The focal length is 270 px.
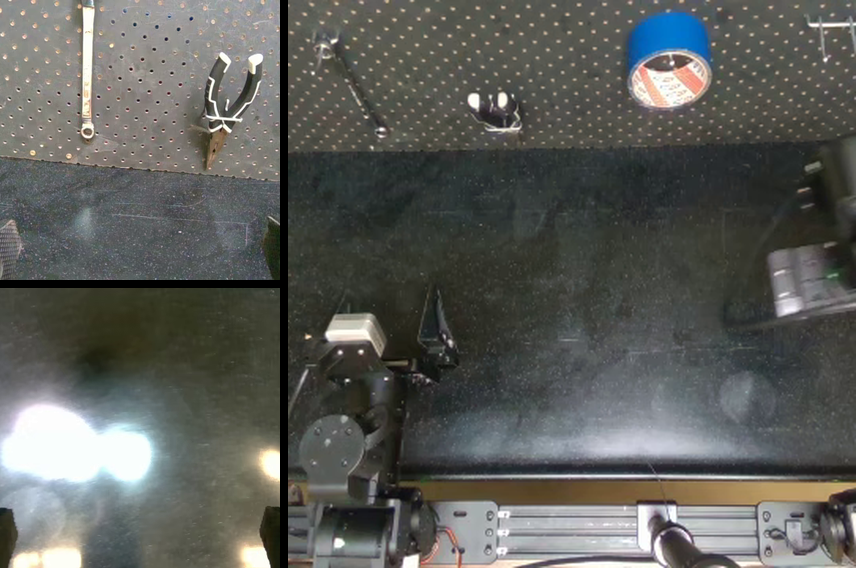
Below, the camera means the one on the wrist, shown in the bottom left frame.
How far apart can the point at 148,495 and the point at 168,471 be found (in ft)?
0.103

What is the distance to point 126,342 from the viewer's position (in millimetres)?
229

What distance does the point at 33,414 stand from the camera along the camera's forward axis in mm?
230

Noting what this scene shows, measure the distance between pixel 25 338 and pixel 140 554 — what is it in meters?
0.237

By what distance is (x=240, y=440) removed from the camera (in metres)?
0.267

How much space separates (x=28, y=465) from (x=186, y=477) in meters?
0.151

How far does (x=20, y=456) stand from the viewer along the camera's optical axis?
236mm

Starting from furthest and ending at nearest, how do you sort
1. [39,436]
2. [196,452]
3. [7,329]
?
[196,452] → [39,436] → [7,329]

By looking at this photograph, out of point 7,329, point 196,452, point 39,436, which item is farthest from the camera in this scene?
point 196,452

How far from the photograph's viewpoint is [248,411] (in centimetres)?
26.1

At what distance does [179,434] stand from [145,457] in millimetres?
40

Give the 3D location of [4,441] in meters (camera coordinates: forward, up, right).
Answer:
(0.231, -0.012, -0.119)

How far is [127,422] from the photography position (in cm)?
24.5

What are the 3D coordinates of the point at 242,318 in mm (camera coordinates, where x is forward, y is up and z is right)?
(238, 99, 92)

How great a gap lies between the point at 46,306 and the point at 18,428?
0.105 m

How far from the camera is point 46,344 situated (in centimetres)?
21.9

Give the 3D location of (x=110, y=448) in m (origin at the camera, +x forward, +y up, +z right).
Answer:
(0.248, -0.020, -0.028)

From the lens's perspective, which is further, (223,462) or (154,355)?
(223,462)

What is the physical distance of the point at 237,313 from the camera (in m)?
0.236

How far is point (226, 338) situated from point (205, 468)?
0.126 meters

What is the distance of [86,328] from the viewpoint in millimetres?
222

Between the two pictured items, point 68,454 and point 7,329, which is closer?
point 7,329
